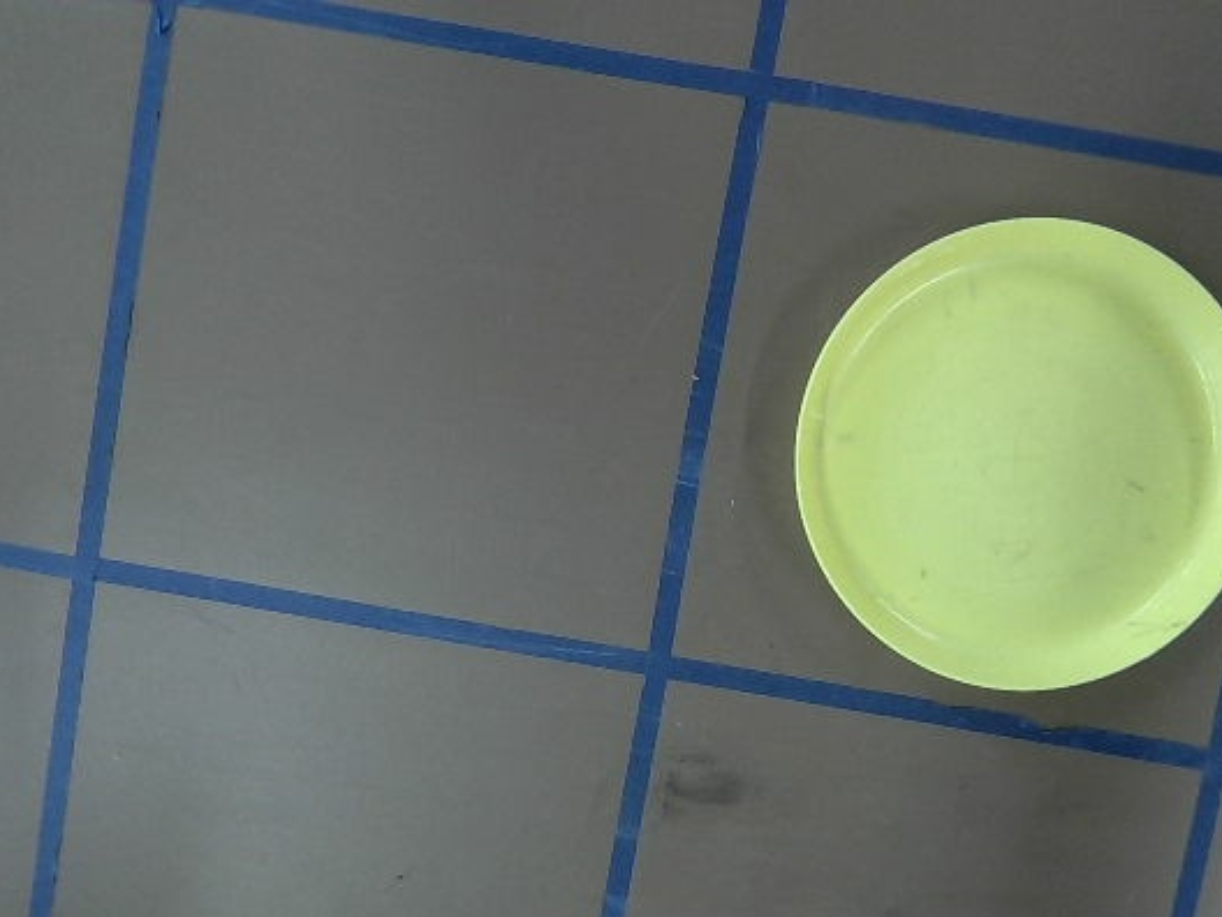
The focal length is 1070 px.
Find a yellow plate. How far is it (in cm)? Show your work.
Pixel: (1028, 455)
Edge pixels: (1031, 218), (1031, 691)
Size in the image = 691 - 218 = 473 px
Real size ≈ 18.5 cm
Depth = focal length × real size / size in the image = 1070 × 18.5 / 473 = 41.8 cm
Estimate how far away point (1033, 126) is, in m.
0.422
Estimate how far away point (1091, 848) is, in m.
0.447
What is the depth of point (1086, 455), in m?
0.430
